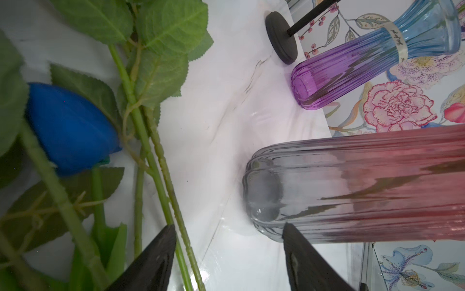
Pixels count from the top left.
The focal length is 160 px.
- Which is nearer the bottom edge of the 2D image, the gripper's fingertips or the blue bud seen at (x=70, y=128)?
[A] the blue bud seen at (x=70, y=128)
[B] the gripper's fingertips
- [B]
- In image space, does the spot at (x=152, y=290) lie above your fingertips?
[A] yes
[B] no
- [B]
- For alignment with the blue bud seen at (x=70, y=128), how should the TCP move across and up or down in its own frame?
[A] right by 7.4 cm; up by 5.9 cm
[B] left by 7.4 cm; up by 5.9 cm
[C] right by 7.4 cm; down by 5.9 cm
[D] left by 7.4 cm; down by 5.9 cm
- [B]
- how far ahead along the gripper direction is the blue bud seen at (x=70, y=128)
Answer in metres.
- 0.008 m.
